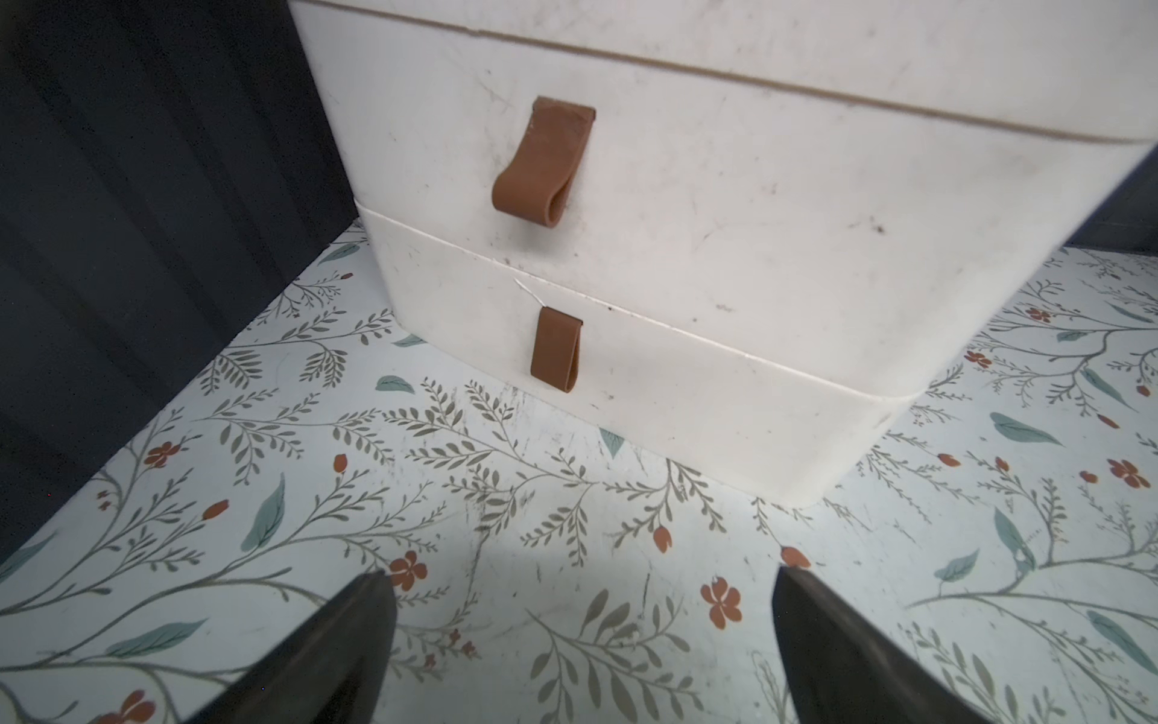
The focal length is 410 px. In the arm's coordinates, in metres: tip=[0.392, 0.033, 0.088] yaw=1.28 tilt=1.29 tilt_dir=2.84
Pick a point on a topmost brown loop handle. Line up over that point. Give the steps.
Topmost brown loop handle: at (532, 187)
Going straight down, the gripper lands at: (571, 672)
Offset right in the picture ≈ -0.016 m
Offset up in the picture ≈ 0.088 m
Picture right, in the arm's axes = (cos(yaw), sin(yaw)) = (cos(1.28), sin(1.28)) = (0.287, 0.958)
Picture up, in the arm's axes = (-sin(yaw), cos(yaw)) = (-0.958, 0.287)
Move = offset right × picture right + offset up × picture up = -0.016 × (0.287, 0.958) + 0.088 × (-0.958, 0.287) = (-0.089, 0.010) m
Target = tip + move = (0.392, 0.033) + (-0.089, 0.010) = (0.303, 0.043) m
Length of the move = √((-0.089)² + 0.010²) = 0.090 m
Lined up already (within 0.02 m)? 0.090 ≥ 0.02, so no
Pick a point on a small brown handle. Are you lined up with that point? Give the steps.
Small brown handle: at (556, 338)
Going straight down, the gripper lands at: (571, 672)
Offset right in the picture ≈ -0.009 m
Offset up in the picture ≈ 0.106 m
Picture right, in the arm's axes = (cos(yaw), sin(yaw)) = (cos(1.28), sin(1.28)) = (0.287, 0.958)
Picture up, in the arm's axes = (-sin(yaw), cos(yaw)) = (-0.958, 0.287)
Move = offset right × picture right + offset up × picture up = -0.009 × (0.287, 0.958) + 0.106 × (-0.958, 0.287) = (-0.104, 0.022) m
Target = tip + move = (0.392, 0.033) + (-0.104, 0.022) = (0.288, 0.055) m
Length of the move = √((-0.104)² + 0.022²) = 0.106 m
Lined up (within 0.02 m)? 0.106 ≥ 0.02, so no
